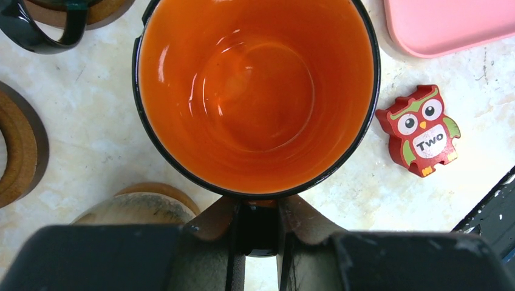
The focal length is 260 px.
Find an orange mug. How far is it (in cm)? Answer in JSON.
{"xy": [256, 71], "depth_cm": 14.6}
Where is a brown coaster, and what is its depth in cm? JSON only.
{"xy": [22, 127], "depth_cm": 19.3}
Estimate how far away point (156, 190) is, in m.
0.219
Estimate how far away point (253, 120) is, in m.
0.147
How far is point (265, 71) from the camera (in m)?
0.146
